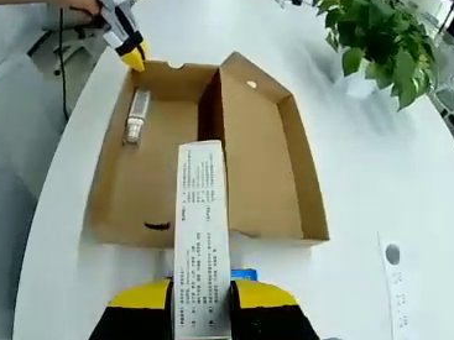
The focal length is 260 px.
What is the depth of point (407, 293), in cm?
31.4
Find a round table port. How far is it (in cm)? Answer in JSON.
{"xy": [392, 255], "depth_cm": 35.6}
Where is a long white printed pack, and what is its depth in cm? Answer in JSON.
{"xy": [202, 234], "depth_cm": 12.6}
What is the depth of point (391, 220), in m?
0.398
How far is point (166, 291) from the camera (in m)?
0.099
